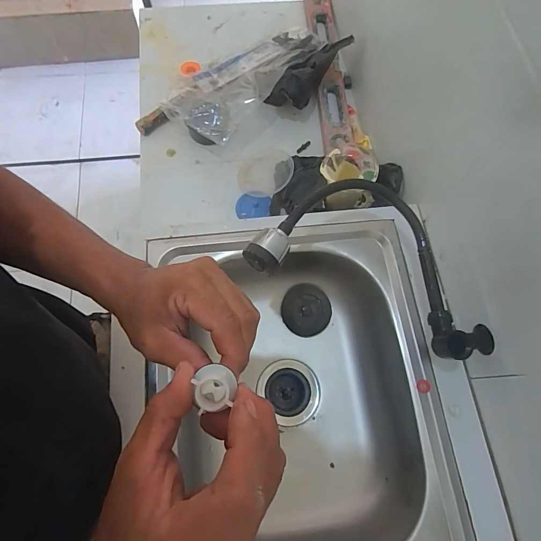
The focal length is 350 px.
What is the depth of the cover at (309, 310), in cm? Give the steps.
Edge pixels: (306, 283), (306, 337)
Physical size ~ 10.1 cm
Size in pixels = 337 - 283 = 54 px
Distance = focal length * physical size / size in pixels = 350 * 10.1 / 54 = 65.5 cm
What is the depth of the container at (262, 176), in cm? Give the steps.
Edge pixels: (237, 173), (293, 173)
Physical size ~ 11.9 cm
Size in pixels = 293 - 237 = 56 px
Distance = focal length * physical size / size in pixels = 350 * 11.9 / 56 = 74.4 cm
